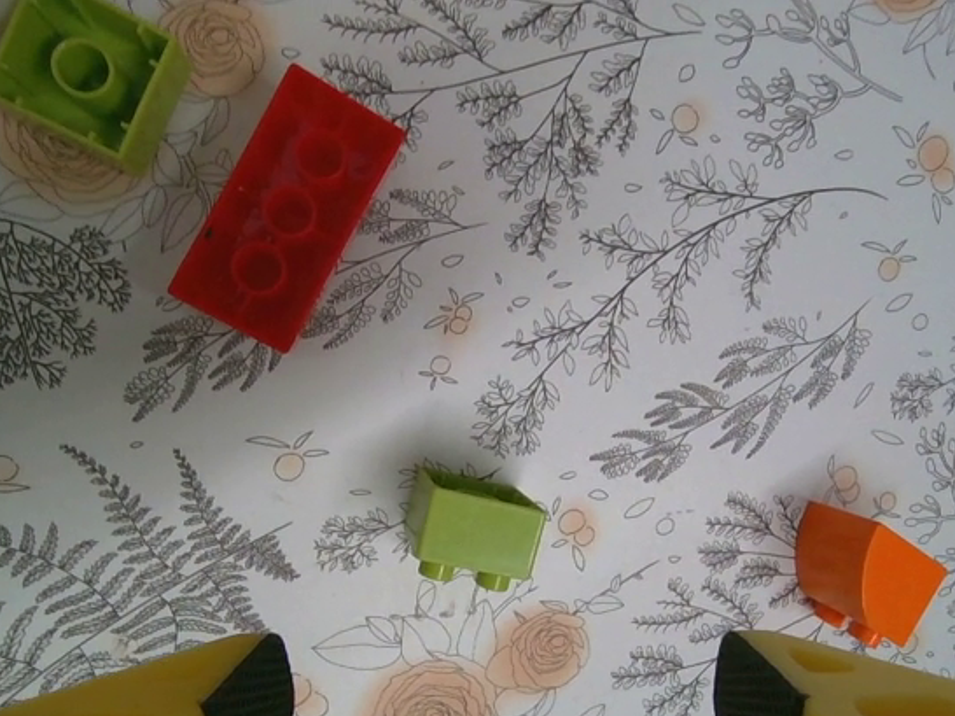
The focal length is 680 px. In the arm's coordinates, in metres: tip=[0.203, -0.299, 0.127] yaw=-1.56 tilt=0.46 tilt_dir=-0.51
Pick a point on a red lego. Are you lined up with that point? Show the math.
Red lego: pixel (315, 160)
Spot straight below the gripper: (424, 533)
Error right in the picture ≈ -0.024 m
Error up in the picture ≈ 0.093 m
Picture right, in the arm's axes = (cos(yaw), sin(yaw)) = (cos(-1.56), sin(-1.56)) = (0.011, -1.000)
Picture up, in the arm's axes = (-sin(yaw), cos(yaw)) = (1.000, 0.011)
Move = error right × picture right + error up × picture up = -0.024 × (0.011, -1.000) + 0.093 × (1.000, 0.011) = (0.093, 0.025) m
Goal = tip + move = (0.203, -0.299) + (0.093, 0.025) = (0.296, -0.274) m
Length of the move = √(0.093² + 0.025²) = 0.096 m
Lined up (within 0.02 m)? 0.096 ≥ 0.02, so no
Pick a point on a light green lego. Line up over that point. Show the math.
Light green lego: pixel (83, 67)
Spot straight below the gripper: (424, 533)
Error right in the picture ≈ -0.077 m
Error up in the picture ≈ 0.113 m
Picture right, in the arm's axes = (cos(yaw), sin(yaw)) = (cos(-1.56), sin(-1.56)) = (0.011, -1.000)
Picture up, in the arm's axes = (-sin(yaw), cos(yaw)) = (1.000, 0.011)
Move = error right × picture right + error up × picture up = -0.077 × (0.011, -1.000) + 0.113 × (1.000, 0.011) = (0.112, 0.078) m
Goal = tip + move = (0.203, -0.299) + (0.112, 0.078) = (0.315, -0.221) m
Length of the move = √(0.112² + 0.078²) = 0.136 m
Lined up already (within 0.02 m)? 0.136 ≥ 0.02, so no
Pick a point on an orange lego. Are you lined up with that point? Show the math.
Orange lego: pixel (859, 571)
Spot straight below the gripper: (424, 533)
Error right in the picture ≈ 0.132 m
Error up in the picture ≈ -0.021 m
Picture right, in the arm's axes = (cos(yaw), sin(yaw)) = (cos(-1.56), sin(-1.56)) = (0.011, -1.000)
Picture up, in the arm's axes = (-sin(yaw), cos(yaw)) = (1.000, 0.011)
Move = error right × picture right + error up × picture up = 0.132 × (0.011, -1.000) + (-0.021) × (1.000, 0.011) = (-0.020, -0.132) m
Goal = tip + move = (0.203, -0.299) + (-0.020, -0.132) = (0.183, -0.431) m
Length of the move = √((-0.020)² + (-0.132)²) = 0.134 m
Lined up (within 0.02 m)? 0.134 ≥ 0.02, so no
